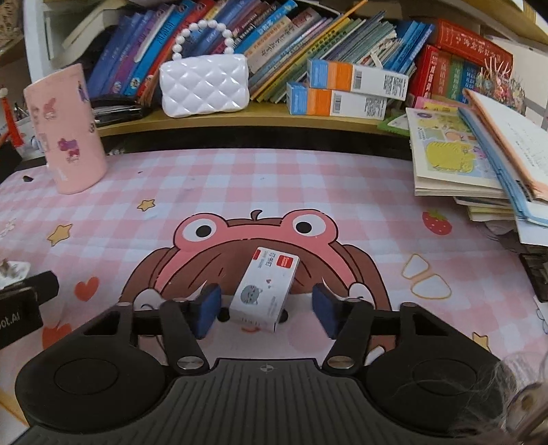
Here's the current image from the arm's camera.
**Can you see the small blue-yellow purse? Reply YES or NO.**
NO

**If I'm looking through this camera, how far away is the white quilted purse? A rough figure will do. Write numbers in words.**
Three hundred four millimetres

